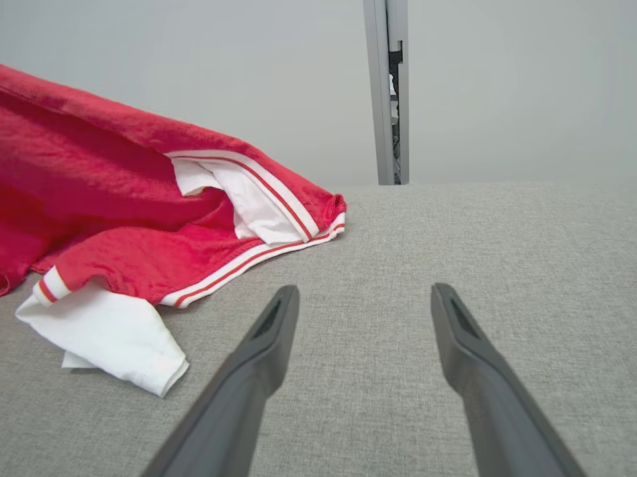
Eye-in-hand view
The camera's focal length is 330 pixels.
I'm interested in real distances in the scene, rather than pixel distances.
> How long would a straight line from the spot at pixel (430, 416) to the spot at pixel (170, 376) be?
140 mm
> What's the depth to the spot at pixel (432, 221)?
302 mm
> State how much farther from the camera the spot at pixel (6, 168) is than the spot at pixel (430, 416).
113 mm
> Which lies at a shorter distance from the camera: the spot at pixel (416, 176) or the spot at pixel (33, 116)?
The spot at pixel (33, 116)
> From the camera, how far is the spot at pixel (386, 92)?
598 mm
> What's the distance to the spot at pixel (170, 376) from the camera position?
190 mm
